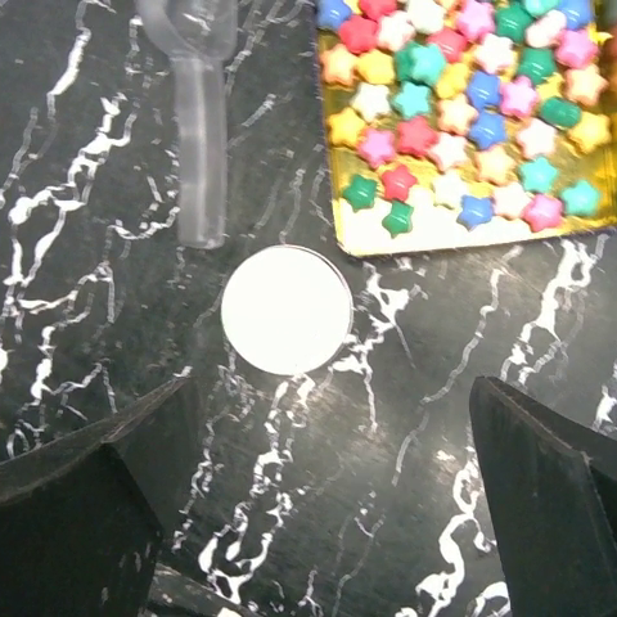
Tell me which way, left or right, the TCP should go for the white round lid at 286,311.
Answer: left
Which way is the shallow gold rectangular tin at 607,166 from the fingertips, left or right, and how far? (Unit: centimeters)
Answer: 16.6 centimeters to the right
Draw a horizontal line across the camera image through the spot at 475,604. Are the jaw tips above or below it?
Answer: above
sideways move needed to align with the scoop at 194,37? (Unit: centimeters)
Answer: 8.9 centimeters to the left
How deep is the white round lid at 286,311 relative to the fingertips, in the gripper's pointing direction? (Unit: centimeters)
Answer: 15.2 centimeters
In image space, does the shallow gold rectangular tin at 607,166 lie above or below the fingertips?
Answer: above
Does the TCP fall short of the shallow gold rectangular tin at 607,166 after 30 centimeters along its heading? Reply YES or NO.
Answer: NO
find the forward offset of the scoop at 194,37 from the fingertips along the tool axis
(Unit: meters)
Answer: 0.285 meters
